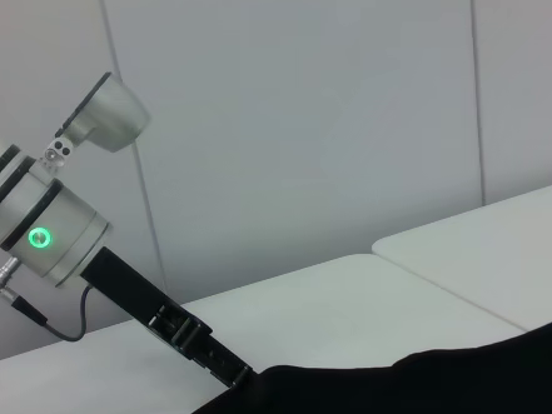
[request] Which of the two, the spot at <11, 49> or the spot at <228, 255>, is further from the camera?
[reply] The spot at <228, 255>
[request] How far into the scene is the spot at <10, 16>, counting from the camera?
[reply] 0.698 m
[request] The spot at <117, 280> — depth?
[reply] 0.493 m
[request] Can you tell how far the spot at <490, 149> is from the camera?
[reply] 0.920 m
